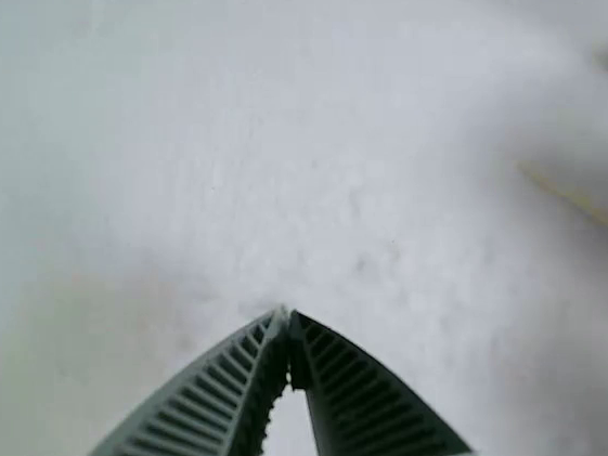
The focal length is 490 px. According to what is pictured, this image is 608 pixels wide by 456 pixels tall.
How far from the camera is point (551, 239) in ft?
0.69

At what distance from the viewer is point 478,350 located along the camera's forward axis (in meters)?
0.20

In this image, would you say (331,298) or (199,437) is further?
(331,298)

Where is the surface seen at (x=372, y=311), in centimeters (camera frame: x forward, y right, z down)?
(20.4, 2.8, 3.5)

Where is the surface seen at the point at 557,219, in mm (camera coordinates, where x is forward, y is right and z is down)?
(214, 109, -4)

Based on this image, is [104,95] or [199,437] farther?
[104,95]

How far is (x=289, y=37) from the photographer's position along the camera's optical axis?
0.25 m

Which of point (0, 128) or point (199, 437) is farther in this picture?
point (0, 128)

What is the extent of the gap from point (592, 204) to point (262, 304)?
149 millimetres

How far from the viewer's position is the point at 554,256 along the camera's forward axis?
0.687ft

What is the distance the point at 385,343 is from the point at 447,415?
0.04 metres

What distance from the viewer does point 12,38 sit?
0.819 feet

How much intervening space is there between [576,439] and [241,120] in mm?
192

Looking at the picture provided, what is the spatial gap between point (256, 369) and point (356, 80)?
17.1 cm

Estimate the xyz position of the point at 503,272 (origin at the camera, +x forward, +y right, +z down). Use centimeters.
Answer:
(20.8, 8.4, 1.9)

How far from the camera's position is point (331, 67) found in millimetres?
240

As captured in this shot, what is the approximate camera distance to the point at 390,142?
22.7 centimetres

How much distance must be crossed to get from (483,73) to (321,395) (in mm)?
193

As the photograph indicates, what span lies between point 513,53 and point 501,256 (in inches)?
4.02

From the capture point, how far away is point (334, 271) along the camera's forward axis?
0.21m

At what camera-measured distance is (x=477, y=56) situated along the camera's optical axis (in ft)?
0.79
